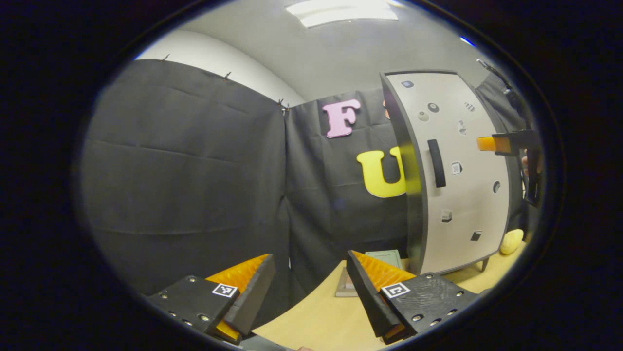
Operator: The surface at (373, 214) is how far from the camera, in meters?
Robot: 0.867
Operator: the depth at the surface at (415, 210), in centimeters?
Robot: 48.7
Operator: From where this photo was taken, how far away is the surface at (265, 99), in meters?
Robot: 1.162
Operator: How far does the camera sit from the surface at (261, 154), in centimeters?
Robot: 101.4
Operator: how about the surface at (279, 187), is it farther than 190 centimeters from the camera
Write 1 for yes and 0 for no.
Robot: 0
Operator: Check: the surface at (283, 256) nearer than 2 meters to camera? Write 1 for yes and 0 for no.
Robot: 1
